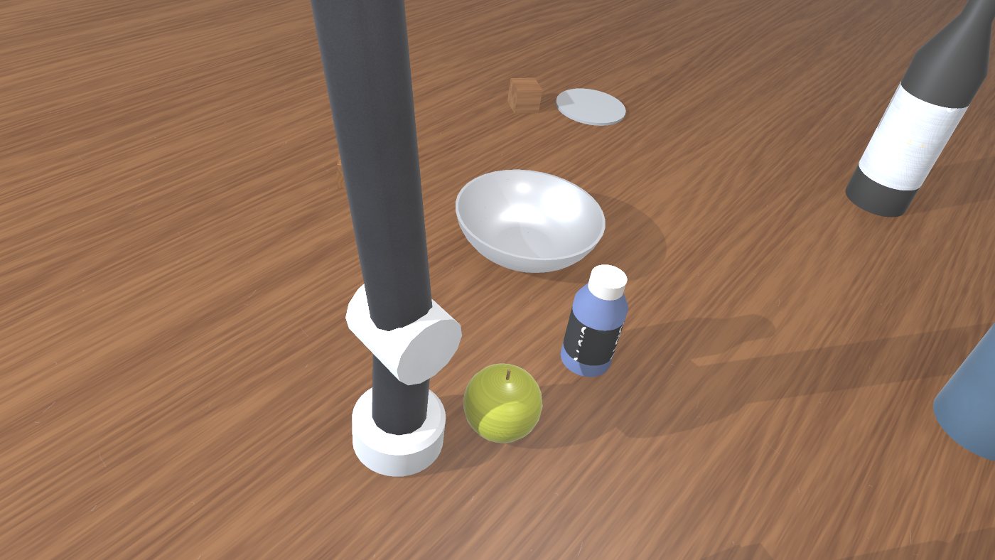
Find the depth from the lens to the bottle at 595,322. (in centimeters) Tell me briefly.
About 60.8 cm from the camera.
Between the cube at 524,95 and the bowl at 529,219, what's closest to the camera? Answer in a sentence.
Pretty sure it's the bowl.
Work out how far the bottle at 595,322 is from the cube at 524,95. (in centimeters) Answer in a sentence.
I'd say 47.0 cm.
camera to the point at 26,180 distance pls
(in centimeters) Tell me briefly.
76.3 cm or so.
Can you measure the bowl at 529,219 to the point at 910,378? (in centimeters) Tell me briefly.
Around 40.7 cm.
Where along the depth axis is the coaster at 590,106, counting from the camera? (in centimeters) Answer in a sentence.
I'd estimate 102.8 cm.
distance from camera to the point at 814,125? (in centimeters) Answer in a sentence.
Its depth is about 107.7 cm.
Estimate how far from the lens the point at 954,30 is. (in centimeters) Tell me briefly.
About 78.7 cm from the camera.
